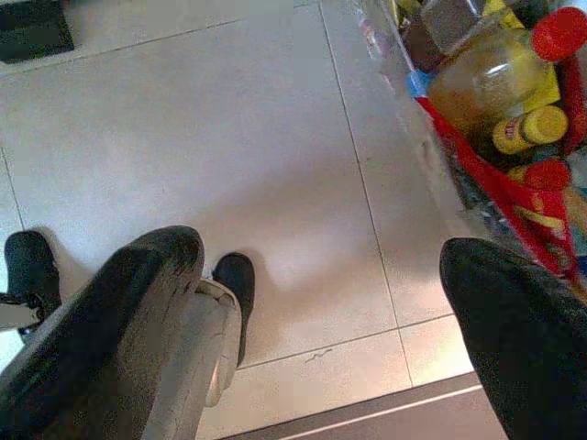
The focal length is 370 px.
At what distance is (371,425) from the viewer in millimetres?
657

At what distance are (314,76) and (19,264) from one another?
1.869 ft

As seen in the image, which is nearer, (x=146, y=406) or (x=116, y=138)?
(x=146, y=406)

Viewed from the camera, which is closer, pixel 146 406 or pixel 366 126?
pixel 146 406

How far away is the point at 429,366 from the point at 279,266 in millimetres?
321

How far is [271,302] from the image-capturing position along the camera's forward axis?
0.647 metres

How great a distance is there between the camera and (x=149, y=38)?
2.025 ft

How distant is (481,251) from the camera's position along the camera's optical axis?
84 mm

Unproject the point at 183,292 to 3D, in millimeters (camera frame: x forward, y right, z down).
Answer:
(91, -27, 19)

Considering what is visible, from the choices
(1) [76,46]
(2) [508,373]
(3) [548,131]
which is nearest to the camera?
(2) [508,373]

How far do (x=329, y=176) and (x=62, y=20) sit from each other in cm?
50.1

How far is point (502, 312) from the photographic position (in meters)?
0.073

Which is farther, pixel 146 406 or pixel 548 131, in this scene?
pixel 548 131

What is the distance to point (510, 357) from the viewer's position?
7.2 centimetres

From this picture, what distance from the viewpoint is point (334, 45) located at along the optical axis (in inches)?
24.78

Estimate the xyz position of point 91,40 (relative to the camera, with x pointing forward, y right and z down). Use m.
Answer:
(0.614, -0.336, -0.290)

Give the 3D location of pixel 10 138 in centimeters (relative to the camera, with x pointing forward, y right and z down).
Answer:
(61.1, -46.7, -12.7)

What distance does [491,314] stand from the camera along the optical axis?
77 mm

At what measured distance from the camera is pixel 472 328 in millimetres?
85

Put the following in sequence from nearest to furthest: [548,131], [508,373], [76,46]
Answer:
1. [508,373]
2. [548,131]
3. [76,46]

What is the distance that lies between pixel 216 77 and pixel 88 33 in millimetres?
222

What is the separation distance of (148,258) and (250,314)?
0.601 metres

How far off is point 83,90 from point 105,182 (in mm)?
159
